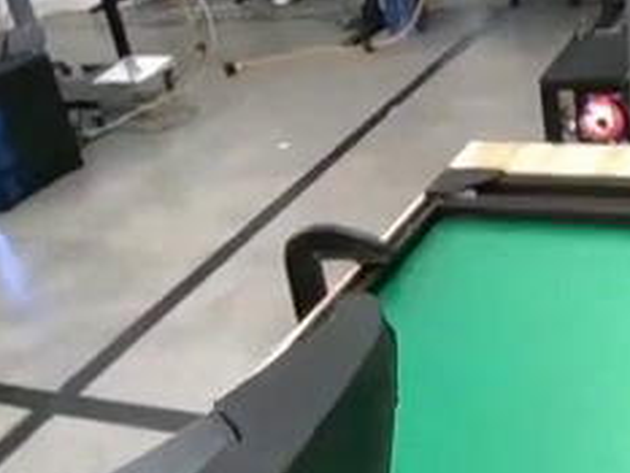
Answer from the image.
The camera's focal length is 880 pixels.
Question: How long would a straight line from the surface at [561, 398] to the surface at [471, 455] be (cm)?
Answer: Best guess: 7.5 centimetres.

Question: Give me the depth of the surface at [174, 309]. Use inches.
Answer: Depth: 104.1 inches.

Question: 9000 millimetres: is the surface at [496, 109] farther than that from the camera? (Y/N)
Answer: N.

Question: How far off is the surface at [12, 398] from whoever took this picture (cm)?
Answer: The surface at [12, 398] sits about 241.3 centimetres away.

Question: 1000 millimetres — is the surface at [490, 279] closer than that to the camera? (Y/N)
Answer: Y.

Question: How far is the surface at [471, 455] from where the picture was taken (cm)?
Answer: Its depth is about 53.7 centimetres.

